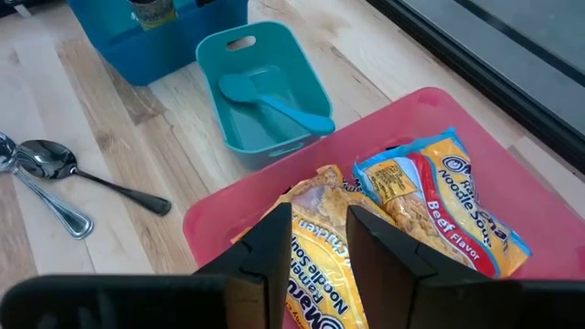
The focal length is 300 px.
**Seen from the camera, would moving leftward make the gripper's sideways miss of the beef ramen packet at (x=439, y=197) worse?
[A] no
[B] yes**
[B]

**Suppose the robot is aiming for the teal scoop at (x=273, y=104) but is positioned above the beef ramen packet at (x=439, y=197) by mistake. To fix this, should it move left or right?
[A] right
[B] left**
[B]

